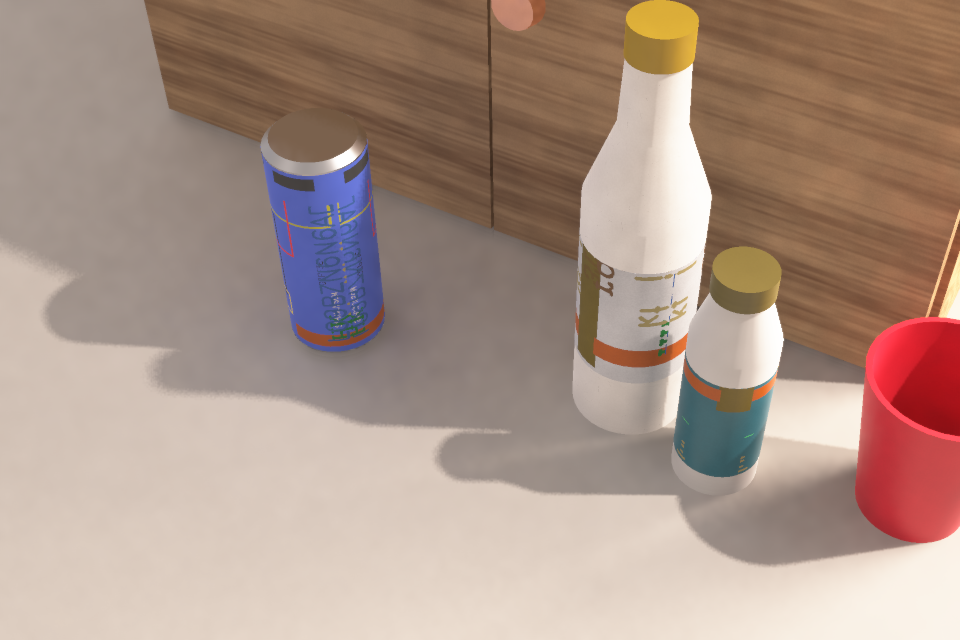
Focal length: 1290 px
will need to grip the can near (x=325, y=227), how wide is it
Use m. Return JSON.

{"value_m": 0.052}

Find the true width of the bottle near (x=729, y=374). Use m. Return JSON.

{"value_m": 0.042}

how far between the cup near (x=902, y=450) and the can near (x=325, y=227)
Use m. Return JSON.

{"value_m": 0.296}

